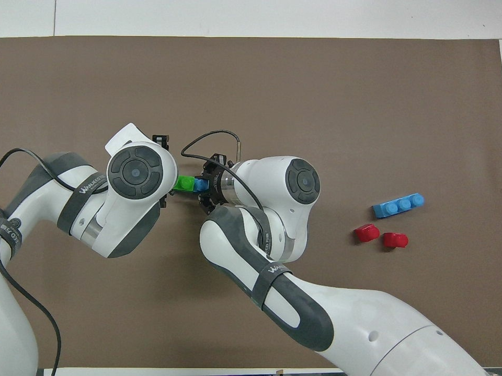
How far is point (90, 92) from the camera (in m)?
0.885
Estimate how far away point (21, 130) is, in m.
0.878
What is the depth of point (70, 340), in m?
0.816
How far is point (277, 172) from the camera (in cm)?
53.6
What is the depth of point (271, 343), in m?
0.816
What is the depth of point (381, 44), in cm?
89.4
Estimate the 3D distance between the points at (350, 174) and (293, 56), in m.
0.323
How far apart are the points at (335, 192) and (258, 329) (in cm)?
36.6
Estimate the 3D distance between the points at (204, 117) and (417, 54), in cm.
55.3
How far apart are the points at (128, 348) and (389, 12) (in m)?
1.041
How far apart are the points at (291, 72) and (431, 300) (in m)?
0.634
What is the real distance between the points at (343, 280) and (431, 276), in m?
0.204
